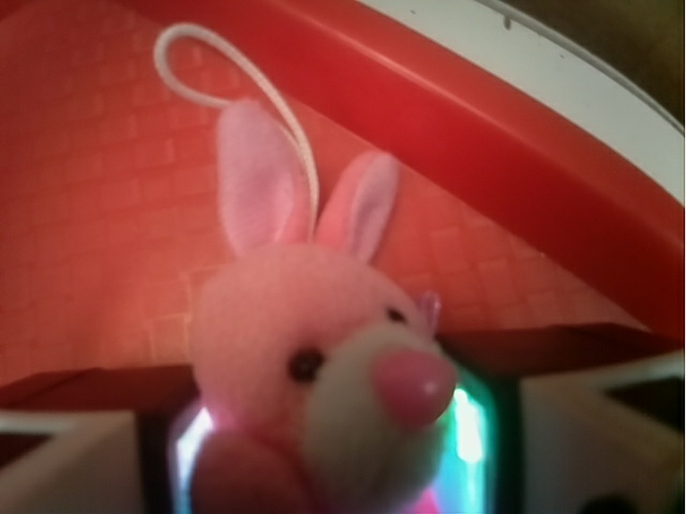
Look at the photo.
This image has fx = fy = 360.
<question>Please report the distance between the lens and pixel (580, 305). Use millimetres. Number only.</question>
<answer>81</answer>
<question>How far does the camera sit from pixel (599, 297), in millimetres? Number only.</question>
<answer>82</answer>
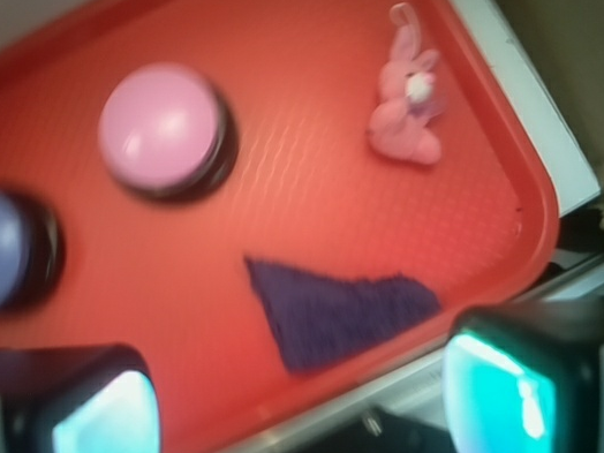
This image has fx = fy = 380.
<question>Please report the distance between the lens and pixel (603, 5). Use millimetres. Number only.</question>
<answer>217</answer>
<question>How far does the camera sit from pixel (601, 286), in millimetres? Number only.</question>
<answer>245</answer>
